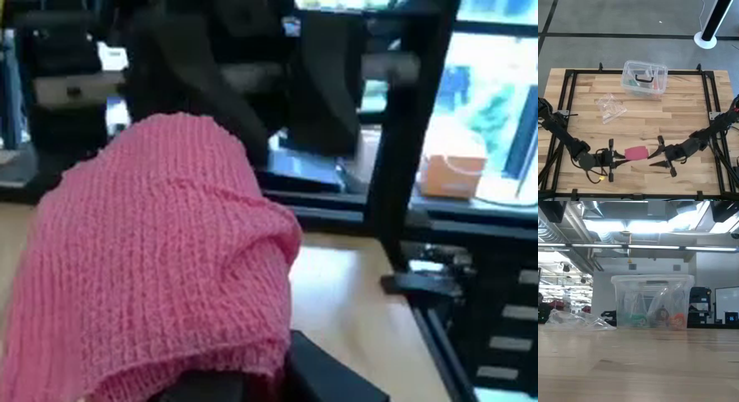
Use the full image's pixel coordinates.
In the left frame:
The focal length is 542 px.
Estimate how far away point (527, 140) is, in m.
3.03
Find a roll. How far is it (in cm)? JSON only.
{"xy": [152, 257], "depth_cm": 9.8}
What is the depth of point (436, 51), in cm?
48.8
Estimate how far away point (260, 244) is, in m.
0.10
